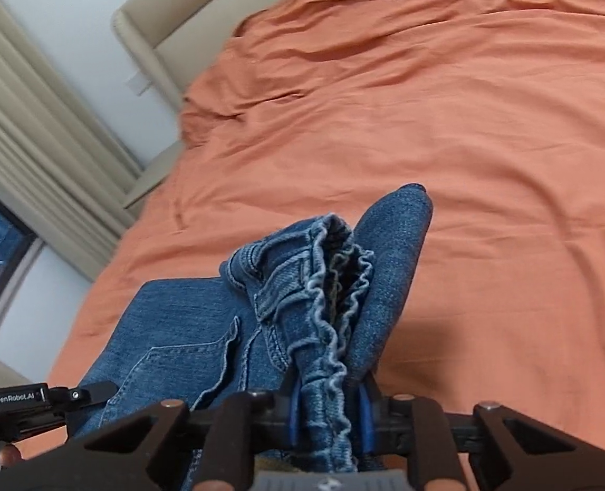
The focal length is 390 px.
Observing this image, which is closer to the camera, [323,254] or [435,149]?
[323,254]

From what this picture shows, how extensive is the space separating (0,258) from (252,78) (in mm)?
1309

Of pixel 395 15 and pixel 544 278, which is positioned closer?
pixel 544 278

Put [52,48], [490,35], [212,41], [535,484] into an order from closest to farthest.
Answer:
[535,484] < [490,35] < [212,41] < [52,48]

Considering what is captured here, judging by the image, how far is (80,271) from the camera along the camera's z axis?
1.415m

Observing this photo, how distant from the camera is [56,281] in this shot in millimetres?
1385

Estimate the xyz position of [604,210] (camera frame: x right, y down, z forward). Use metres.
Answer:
(0.238, -0.035, 0.246)

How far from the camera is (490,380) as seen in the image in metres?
0.231

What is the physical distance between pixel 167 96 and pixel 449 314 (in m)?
1.411

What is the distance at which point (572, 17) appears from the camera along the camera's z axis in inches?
17.02

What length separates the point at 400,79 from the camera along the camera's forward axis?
0.601 meters

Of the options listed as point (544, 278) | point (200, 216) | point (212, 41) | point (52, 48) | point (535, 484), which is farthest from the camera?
point (52, 48)

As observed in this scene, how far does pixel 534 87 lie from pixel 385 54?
1.205 ft

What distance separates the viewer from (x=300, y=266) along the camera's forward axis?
13.8 cm

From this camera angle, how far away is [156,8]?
117.6 cm

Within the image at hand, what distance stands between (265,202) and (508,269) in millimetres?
374

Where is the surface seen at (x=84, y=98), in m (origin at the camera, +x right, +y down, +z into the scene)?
(-1.052, -0.729, 1.601)

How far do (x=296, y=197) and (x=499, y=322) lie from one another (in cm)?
33.1

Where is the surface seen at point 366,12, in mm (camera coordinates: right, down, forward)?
(130, -521, 757)

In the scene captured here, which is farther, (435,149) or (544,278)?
(435,149)

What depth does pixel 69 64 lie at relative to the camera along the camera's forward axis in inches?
57.63

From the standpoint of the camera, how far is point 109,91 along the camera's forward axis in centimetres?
156.5

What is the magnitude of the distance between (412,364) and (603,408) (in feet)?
0.478
